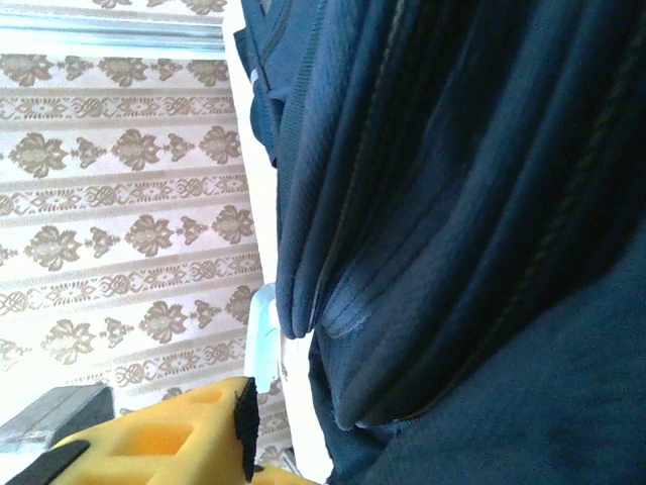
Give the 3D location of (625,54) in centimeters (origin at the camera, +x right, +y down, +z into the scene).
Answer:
(5.4, -3.4, 7.0)

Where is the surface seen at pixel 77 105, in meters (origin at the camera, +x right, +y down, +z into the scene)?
(-0.387, -0.212, 0.607)

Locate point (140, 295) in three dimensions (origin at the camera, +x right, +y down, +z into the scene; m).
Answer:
(-0.293, 0.084, 0.621)

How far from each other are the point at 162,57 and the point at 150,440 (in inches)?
28.40

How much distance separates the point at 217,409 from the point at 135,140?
663mm

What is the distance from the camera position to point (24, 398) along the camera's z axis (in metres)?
0.554

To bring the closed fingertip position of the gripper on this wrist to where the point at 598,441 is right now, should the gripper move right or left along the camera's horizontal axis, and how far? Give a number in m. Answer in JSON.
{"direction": "right", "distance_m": 0.041}

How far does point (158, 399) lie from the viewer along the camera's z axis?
0.620 metres

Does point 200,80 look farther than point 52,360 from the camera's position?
Yes

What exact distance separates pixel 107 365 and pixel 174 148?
1.181ft

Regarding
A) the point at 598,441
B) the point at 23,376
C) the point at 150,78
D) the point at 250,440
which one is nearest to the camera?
the point at 598,441

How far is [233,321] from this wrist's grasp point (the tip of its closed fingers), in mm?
608

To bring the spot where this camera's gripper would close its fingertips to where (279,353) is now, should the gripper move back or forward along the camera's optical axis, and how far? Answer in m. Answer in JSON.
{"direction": "forward", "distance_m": 0.420}

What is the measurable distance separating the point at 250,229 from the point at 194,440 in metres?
0.641

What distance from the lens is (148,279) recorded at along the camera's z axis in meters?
0.628

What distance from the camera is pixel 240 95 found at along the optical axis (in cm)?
57.7

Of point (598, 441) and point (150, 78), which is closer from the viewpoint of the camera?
point (598, 441)

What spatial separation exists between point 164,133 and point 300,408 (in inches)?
19.09

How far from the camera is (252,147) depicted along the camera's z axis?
22.01 inches

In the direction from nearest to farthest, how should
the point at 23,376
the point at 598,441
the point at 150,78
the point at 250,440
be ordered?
the point at 598,441
the point at 250,440
the point at 23,376
the point at 150,78

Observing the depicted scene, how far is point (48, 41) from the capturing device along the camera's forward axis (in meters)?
0.583

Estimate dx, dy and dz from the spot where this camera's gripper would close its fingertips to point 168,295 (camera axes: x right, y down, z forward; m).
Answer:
(-0.257, 0.051, 0.544)

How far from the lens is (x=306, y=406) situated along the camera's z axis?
1.677ft

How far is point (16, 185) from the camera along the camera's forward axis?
0.569 meters

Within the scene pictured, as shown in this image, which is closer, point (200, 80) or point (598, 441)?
point (598, 441)

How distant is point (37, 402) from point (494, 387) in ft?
0.551

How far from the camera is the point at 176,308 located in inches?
25.22
